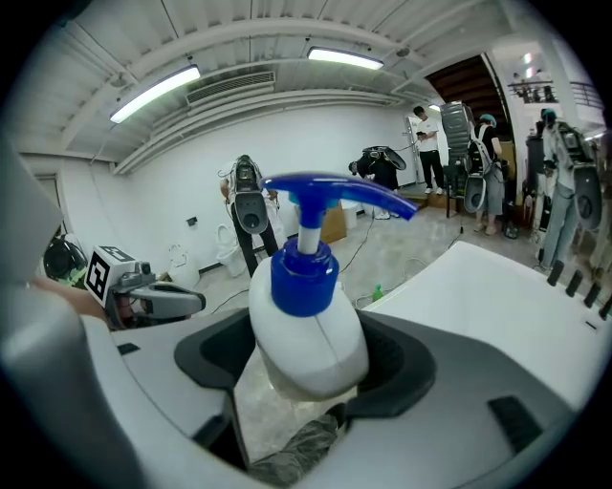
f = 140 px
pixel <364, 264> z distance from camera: 5.1 ft
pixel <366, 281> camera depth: 4.3 ft
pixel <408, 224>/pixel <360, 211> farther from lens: pixel <360, 211>
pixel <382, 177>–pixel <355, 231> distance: 3.4 ft
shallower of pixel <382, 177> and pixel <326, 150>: pixel <382, 177>
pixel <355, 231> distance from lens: 7.9 ft
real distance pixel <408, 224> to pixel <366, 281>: 4.9 ft
